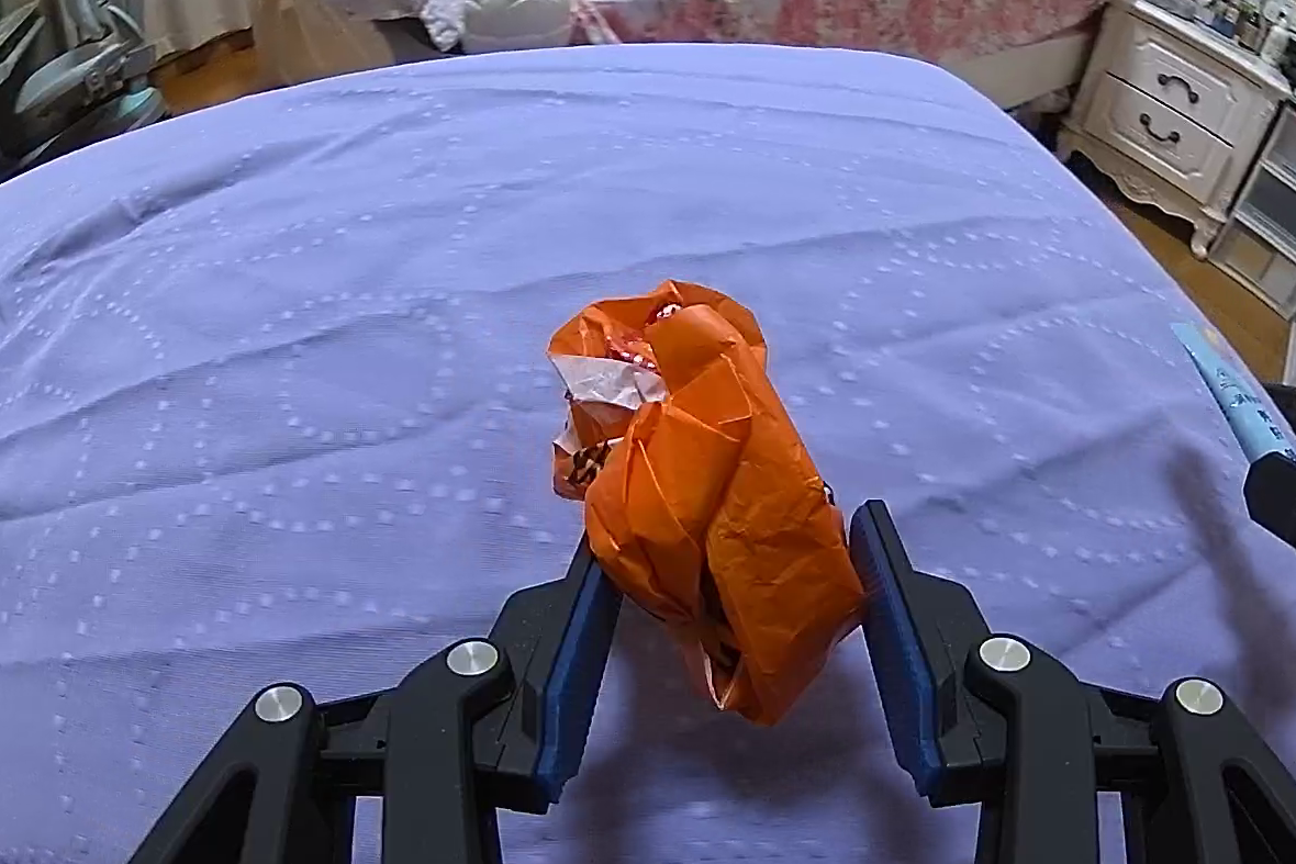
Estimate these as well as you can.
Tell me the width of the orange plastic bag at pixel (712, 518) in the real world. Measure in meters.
0.036m
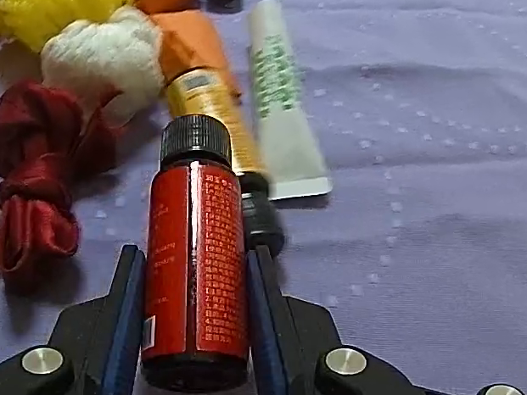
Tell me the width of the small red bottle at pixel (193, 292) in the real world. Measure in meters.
0.021m
